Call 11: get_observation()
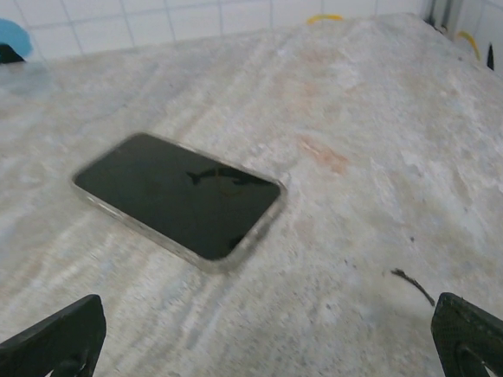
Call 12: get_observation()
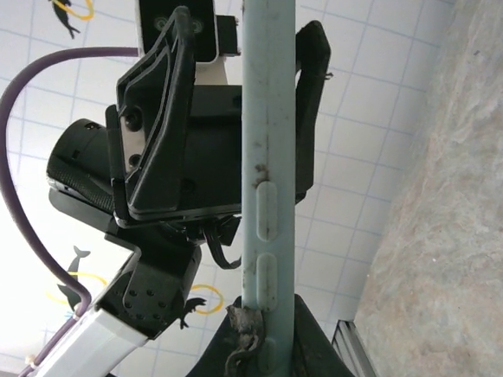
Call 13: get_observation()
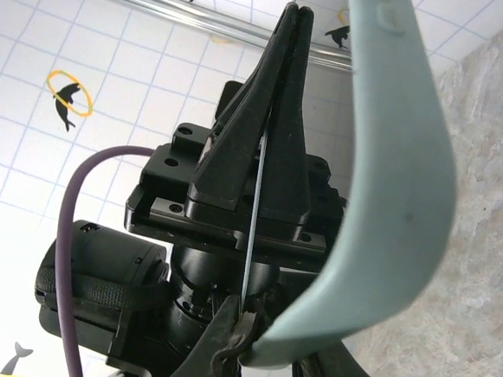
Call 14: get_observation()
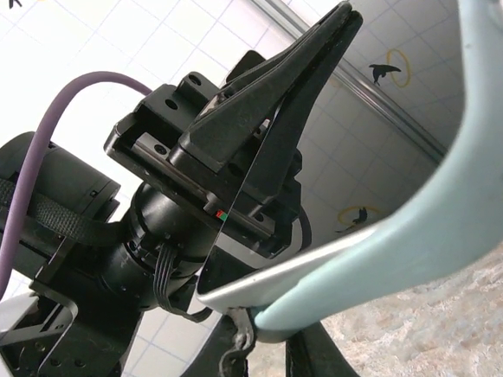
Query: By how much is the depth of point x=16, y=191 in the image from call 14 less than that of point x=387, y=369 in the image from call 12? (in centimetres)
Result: 31.9 cm
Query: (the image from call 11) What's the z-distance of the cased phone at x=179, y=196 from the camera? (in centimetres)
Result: 22.4 cm
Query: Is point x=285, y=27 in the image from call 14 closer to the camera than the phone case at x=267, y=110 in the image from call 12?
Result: Nope
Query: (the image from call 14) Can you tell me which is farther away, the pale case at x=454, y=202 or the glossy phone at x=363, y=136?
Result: The glossy phone
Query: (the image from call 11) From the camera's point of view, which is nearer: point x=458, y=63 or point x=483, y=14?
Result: Point x=458, y=63
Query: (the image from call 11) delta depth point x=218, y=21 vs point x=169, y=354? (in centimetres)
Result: 32.8 cm
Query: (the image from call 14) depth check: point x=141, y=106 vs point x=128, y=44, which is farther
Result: Point x=128, y=44
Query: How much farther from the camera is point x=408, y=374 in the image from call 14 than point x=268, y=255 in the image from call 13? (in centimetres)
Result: 16.1 cm
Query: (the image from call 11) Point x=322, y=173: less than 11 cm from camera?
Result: Nope
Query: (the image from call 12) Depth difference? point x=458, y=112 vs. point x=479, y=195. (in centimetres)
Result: 8.1 cm
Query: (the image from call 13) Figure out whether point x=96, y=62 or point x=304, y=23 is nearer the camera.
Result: Point x=304, y=23
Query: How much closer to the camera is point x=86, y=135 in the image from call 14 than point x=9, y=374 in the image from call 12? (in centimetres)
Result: 13.1 cm
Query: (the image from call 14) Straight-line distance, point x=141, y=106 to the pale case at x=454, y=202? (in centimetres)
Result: 13.6 cm
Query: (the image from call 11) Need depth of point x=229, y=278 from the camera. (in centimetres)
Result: 18.5 cm
